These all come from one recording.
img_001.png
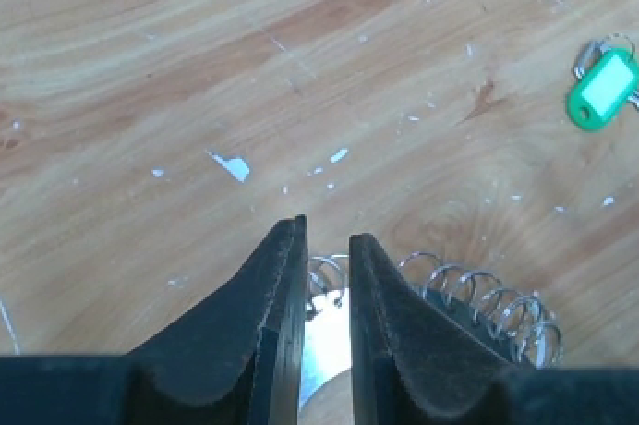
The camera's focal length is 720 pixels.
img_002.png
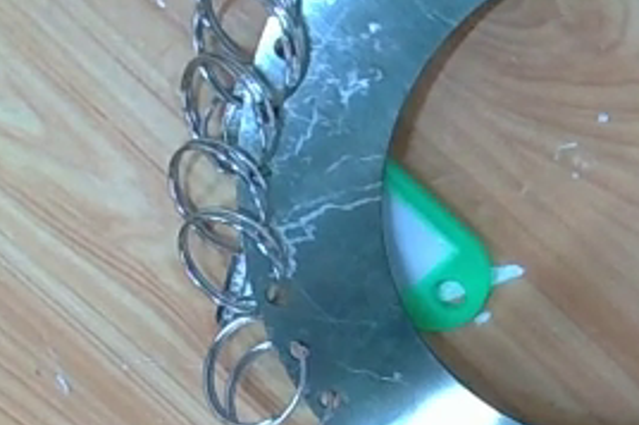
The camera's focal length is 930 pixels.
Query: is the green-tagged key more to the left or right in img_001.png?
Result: right
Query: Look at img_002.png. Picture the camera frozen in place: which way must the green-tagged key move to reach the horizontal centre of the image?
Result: left
